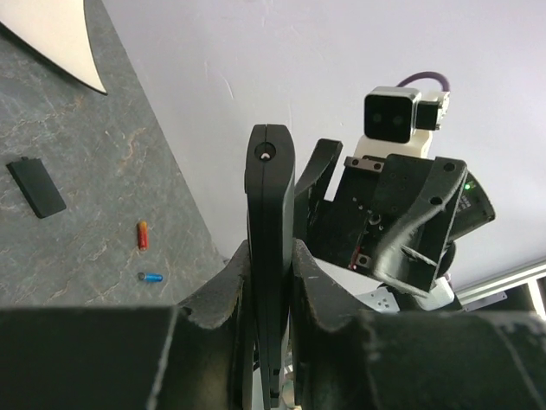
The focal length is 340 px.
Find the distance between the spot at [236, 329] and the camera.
7.2 centimeters
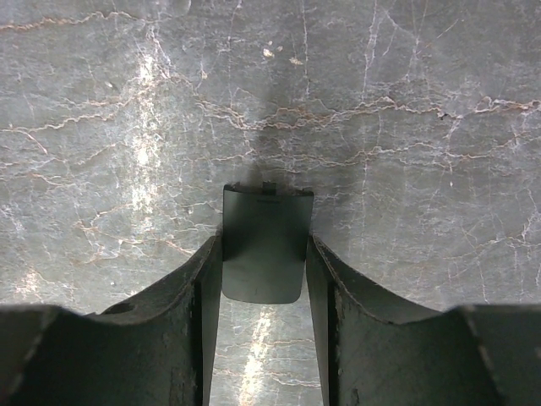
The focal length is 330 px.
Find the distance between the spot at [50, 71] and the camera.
12.4 centimeters
